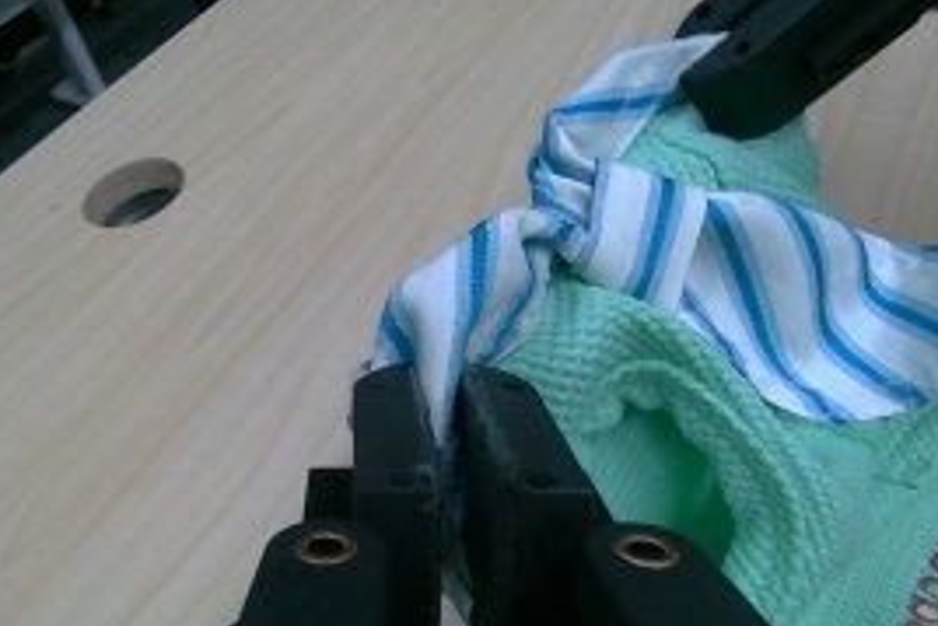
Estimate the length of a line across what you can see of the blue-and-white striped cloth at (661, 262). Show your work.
Real size ≈ 7.0 cm
Opposite edges: (535, 152), (838, 417)
Size in the image = √((838 − 535)² + (417 − 152)²) = 403 px
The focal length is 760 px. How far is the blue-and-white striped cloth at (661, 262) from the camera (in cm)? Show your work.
Distance = focal length × real size / size in the image = 760 × 7.0 / 403 = 13.2 cm
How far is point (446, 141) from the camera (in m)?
0.336
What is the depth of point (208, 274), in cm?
31.1
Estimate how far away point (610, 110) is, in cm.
14.4
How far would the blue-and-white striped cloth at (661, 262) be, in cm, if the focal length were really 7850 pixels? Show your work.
Distance = focal length × real size / size in the image = 7850 × 7.0 / 403 = 136.4 cm
